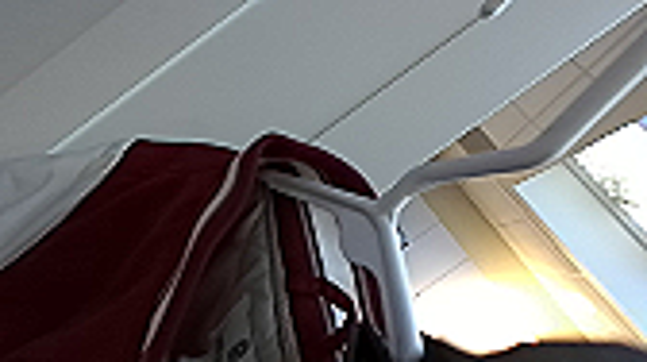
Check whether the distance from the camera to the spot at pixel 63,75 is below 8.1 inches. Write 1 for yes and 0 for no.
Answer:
0
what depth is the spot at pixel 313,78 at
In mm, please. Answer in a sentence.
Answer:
The distance between the lens and the spot at pixel 313,78 is 392 millimeters.
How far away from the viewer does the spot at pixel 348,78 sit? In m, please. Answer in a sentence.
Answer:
From the lens, the spot at pixel 348,78 is about 0.390 meters away.
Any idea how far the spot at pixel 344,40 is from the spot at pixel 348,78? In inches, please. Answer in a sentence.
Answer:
The actual distance between the spot at pixel 344,40 and the spot at pixel 348,78 is close to 1.9 inches.
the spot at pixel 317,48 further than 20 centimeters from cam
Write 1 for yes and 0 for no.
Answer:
1
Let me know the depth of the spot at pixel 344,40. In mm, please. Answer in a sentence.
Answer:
The spot at pixel 344,40 has a depth from the camera of 398 millimeters.
